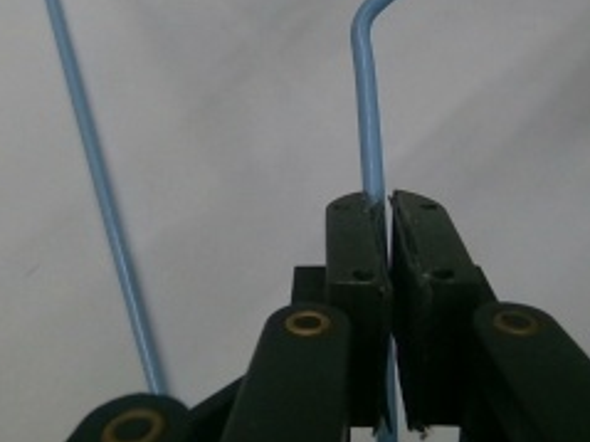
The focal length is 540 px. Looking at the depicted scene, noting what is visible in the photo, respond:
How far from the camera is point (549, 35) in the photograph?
183 millimetres

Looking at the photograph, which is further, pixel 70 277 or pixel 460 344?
pixel 70 277

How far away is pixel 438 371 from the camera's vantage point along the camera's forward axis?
72 millimetres

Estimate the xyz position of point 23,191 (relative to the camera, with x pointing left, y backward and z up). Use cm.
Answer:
(8.5, -17.4, 0.9)

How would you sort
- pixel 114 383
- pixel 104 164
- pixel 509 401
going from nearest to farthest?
pixel 509 401, pixel 114 383, pixel 104 164

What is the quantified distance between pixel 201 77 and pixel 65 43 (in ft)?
0.17

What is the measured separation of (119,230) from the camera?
16.8cm

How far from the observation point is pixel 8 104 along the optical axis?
0.605ft

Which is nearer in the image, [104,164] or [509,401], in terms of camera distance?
[509,401]

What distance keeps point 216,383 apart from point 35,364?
5.2 cm

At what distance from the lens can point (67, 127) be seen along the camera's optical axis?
7.10 inches

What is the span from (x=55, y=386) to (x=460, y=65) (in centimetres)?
16.1

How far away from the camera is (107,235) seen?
16.7 cm

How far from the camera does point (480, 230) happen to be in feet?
0.53

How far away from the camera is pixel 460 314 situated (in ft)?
0.23

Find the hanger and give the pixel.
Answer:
[366,85]

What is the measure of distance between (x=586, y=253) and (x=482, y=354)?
0.12m

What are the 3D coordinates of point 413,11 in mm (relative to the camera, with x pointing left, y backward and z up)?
(-43, -189, 76)
